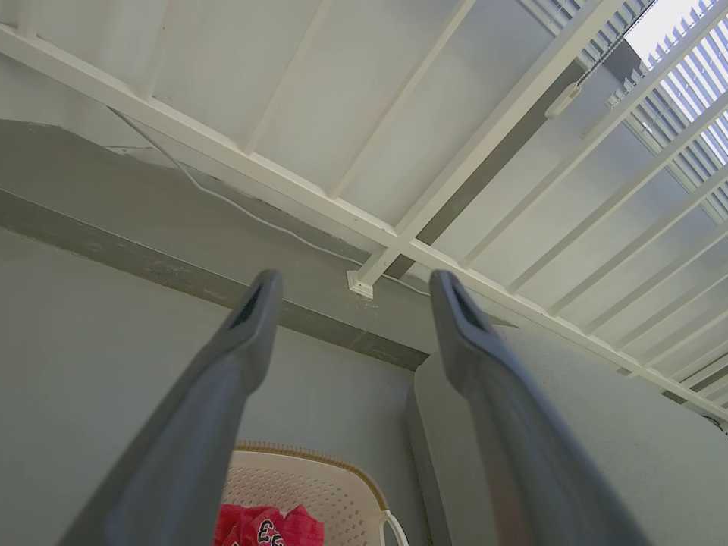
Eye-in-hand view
From the camera, pixel 467,199 is more distant than the basket at 320,478 by 21.1 inches.
Of pixel 66,512 and pixel 334,59, the one with the larger depth is pixel 334,59.
Looking through the camera, pixel 238,156 is about 26.3 inches away.
Of pixel 592,144 and pixel 574,282, the more remote from the camera is pixel 574,282.
Between the basket at 320,478 and pixel 238,156, the distance is 21.5 inches.
